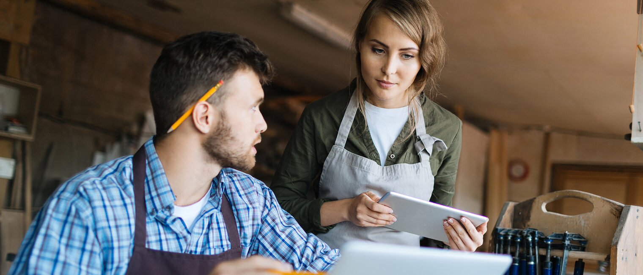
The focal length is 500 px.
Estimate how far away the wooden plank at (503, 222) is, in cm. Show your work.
Endpoints: (516, 202), (487, 251)
Real span ≈ 25.1 cm
Apparent span = √((516 − 487)² + (251 − 202)²) = 57 px
Distance = focal length × real span / apparent span = 500 × 25.1 / 57 = 220.2 cm
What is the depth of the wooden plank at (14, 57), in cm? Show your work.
Endpoints: (17, 42), (12, 77)
Real span ≈ 27.4 cm
Apparent span = √((17 − 12)² + (77 − 42)²) = 35 px
Distance = focal length × real span / apparent span = 500 × 27.4 / 35 = 391.4 cm
